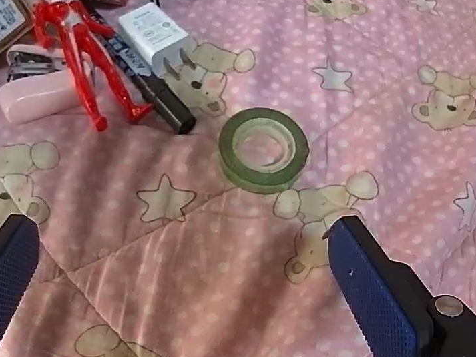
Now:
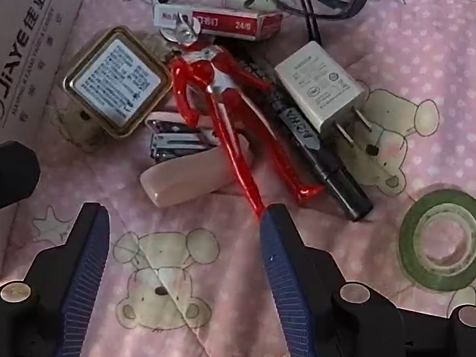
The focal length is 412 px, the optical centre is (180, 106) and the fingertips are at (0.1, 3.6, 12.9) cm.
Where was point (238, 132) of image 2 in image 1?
[84, 59]
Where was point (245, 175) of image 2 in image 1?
[86, 87]
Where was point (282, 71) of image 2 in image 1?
[124, 20]
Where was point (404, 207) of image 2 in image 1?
[223, 123]
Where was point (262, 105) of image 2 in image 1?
[105, 44]
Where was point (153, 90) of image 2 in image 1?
[18, 26]
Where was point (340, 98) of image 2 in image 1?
[170, 38]
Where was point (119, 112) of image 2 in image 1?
out of view
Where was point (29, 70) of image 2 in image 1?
out of view
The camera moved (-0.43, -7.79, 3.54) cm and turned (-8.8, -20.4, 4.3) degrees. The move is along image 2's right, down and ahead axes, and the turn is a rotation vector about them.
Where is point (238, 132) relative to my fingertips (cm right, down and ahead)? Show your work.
Match in image 1: (84, 59)
Lens distortion: small
Corrected for the turn = (84, 59) rotated by (8.8, 20.4, -4.3) degrees = (226, -4)
Shift in y = -4 - 132 = -136 px
Pixels from centre = -4 - 106 = -110 px
Depth = (focal length * move down - pixels from centre * move ahead) / shift = (412 * (-7.79) - (-110) * 3.54) / (-136) = (-3209.48 - (-389.4)) / (-136) = -2820.08 / (-136) = 20.7 cm
Right of the camera = (x - centre x) * depth / focal length = (238 - 180) * 20.7 / 412 = 2.9 cm
Down from the camera = (y - centre y) * depth / focal length = (132 - 106) * 20.7 / 412 = 1.3 cm
From the fingertips = (right, down, depth) - fingertips = (2.9, 1.3, 20.7) - (0.1, 3.6, 12.9) = (2.8, -2.3, 7.8) cm
Would the fingertips close on that exact spot? no
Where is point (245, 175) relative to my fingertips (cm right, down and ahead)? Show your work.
Match in image 1: (86, 87)
Lens distortion: small
Corrected for the turn = (86, 87) rotated by (8.8, 20.4, -4.3) degrees = (231, 25)
Shift in y = 25 - 175 = -150 px
Pixels from centre = 25 - 106 = -81 px
Depth = (focal length * move down - pixels from centre * move ahead) / shift = (412 * (-7.79) - (-81) * 3.54) / (-150) = (-3209.48 - (-286.74)) / (-150) = -2922.74 / (-150) = 19.5 cm
Right of the camera = (x - centre x) * depth / focal length = (245 - 180) * 19.5 / 412 = 3.1 cm
Down from the camera = (y - centre y) * depth / focal length = (175 - 106) * 19.5 / 412 = 3.3 cm
From the fingertips = (right, down, depth) - fingertips = (3.1, 3.3, 19.5) - (0.1, 3.6, 12.9) = (3.0, -0.3, 6.6) cm
Would the fingertips close on that exact spot? no
